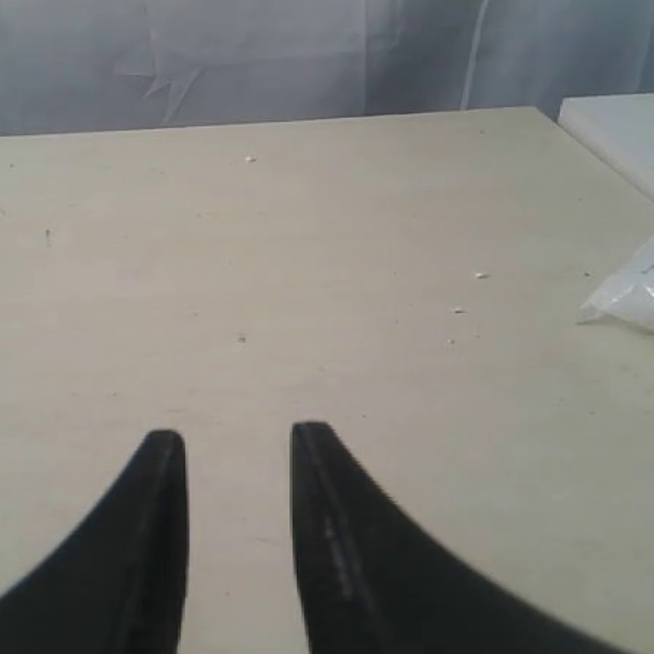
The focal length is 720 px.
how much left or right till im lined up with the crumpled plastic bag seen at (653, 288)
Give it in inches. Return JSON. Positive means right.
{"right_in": 9.3}

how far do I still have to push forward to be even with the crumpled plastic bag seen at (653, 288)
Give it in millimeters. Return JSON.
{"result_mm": 276}

